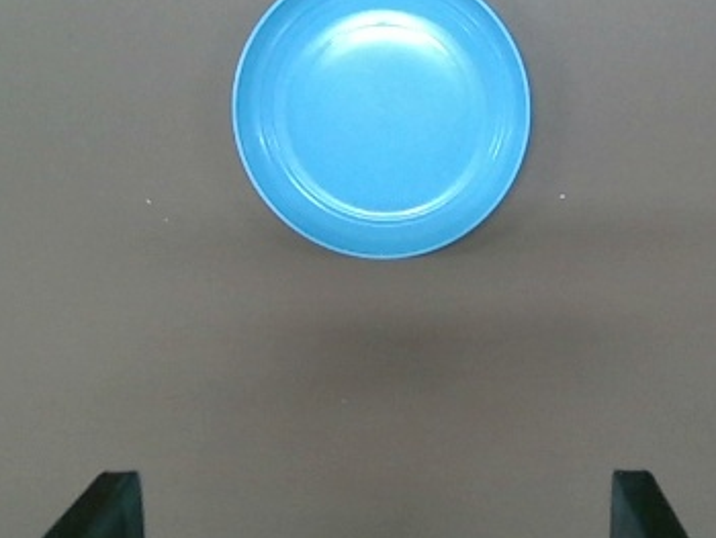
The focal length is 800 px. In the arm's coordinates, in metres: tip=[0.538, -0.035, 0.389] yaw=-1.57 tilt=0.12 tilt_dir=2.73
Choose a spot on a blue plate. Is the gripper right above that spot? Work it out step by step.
Blue plate: at (381, 111)
Where the gripper would land: (441, 167)
Offset right in the picture ~ -0.040 m
Offset up in the picture ~ 0.039 m
Picture right, in the arm's axes = (cos(yaw), sin(yaw)) = (cos(-1.57), sin(-1.57)) = (0.001, -1.000)
Picture up, in the arm's axes = (-sin(yaw), cos(yaw)) = (1.000, 0.001)
Move = offset right * picture right + offset up * picture up = -0.040 * (0.001, -1.000) + 0.039 * (1.000, 0.001) = (0.039, 0.040) m
Target = tip + move = (0.538, -0.035) + (0.039, 0.040) = (0.577, 0.005) m
Distance to move = sqrt(0.039**2 + 0.040**2) = 0.056 m
Lined up (within 0.02 m)? 0.056 >= 0.02, so no
